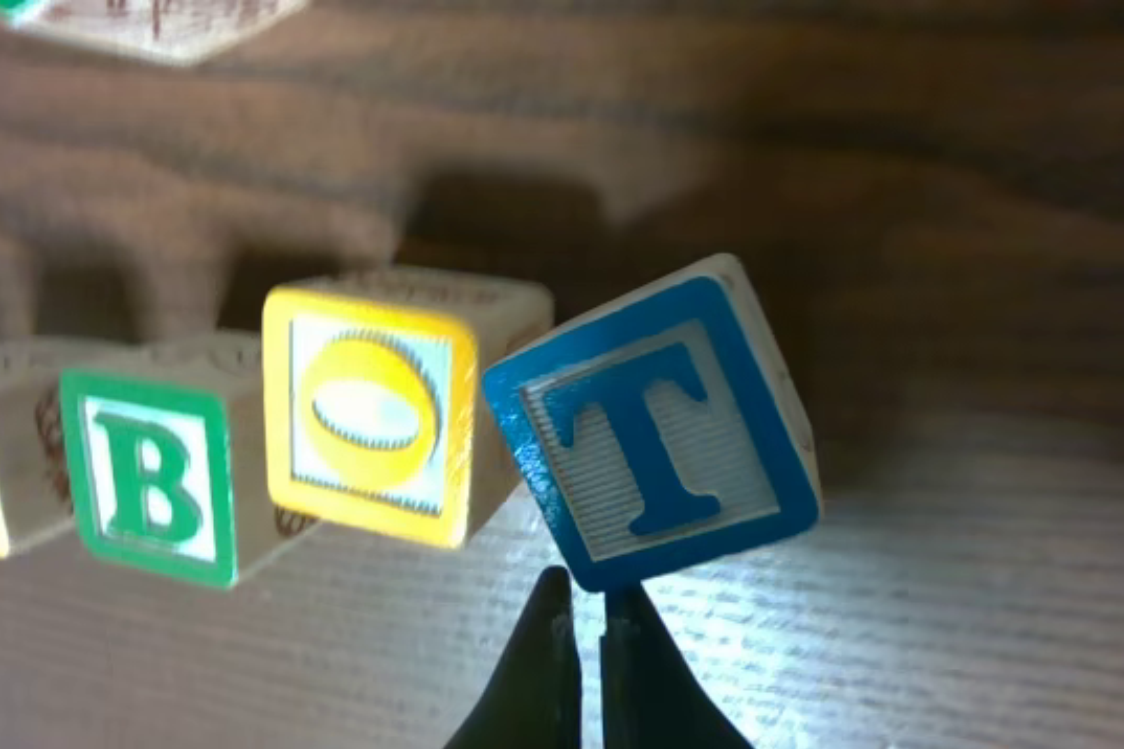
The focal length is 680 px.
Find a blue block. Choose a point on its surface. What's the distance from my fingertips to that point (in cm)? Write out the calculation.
Where the fingertips would meet: pixel (565, 622), depth ≈ 9.5 cm
Blue block: pixel (645, 404), depth ≈ 7.6 cm
Forward = object depth - fingertip depth = 7.6 - 9.5 = -1.9 cm
Right of the fingertips ≈ 0.9 cm
Down from the fingertips ≈ -3.1 cm
Total distance = √(forward² + right² + down²) = √((-1.9)² + 0.9² + (-3.1)²) = 3.7 cm
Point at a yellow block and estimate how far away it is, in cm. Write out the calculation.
Location: (371, 369)
Edge pixels: (358, 526), (373, 301)
Span in pixels = √((373 - 358)² + (526 - 301)²) = 225 px
Actual span ≈ 3.0 cm
Distance = focal length × actual span / span in pixels = 680 × 3.0 / 225 = 9.1 cm
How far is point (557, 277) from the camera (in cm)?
10.5
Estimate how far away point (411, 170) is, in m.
0.107
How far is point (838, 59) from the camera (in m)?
0.087
